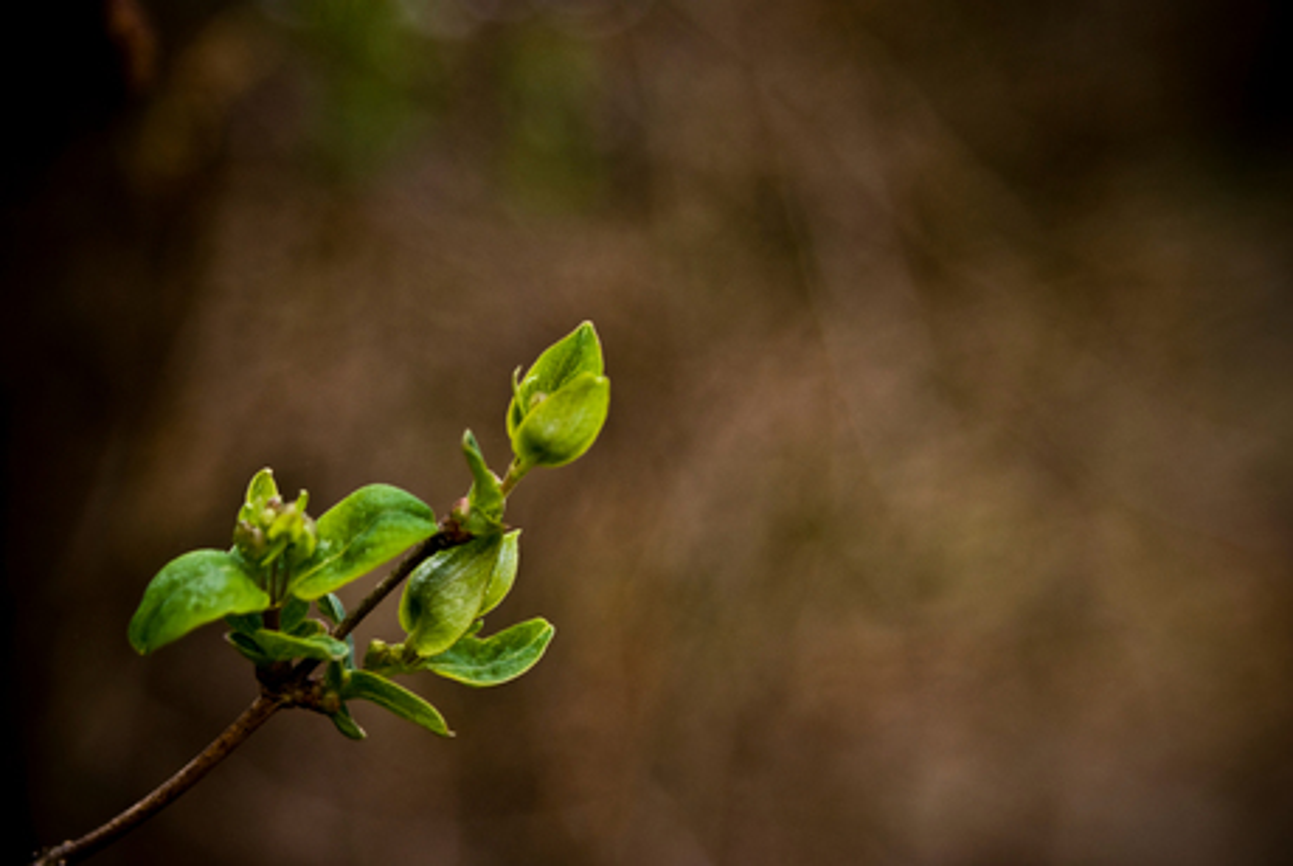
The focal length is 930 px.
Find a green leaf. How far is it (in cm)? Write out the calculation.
Pixel: (361, 538)
Endpoints: (290, 589), (417, 499)
Apparent size = √((417 - 290)² + (589 - 499)²) = 156 px
Real size ≈ 1.9 cm
Distance from the camera = focal length · real size / apparent size = 930 · 1.9 / 156 = 11.3 cm
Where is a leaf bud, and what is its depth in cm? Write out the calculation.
Pixel: (560, 403)
Endpoints: (521, 473), (591, 324)
Apparent size = √((591 - 521)² + (473 - 324)²) = 165 px
Real size ≈ 2.0 cm
Distance from the camera = focal length · real size / apparent size = 930 · 2.0 / 165 = 11.3 cm
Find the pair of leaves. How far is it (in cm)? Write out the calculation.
Pixel: (310, 577)
Endpoints: (130, 622), (428, 507)
Apparent size = √((428 - 130)² + (622 - 507)²) = 319 px
Real size ≈ 3.8 cm
Distance from the camera = focal length · real size / apparent size = 930 · 3.8 / 319 = 11.1 cm
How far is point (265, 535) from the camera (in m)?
0.112
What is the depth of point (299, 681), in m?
0.120
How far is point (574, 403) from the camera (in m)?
0.113
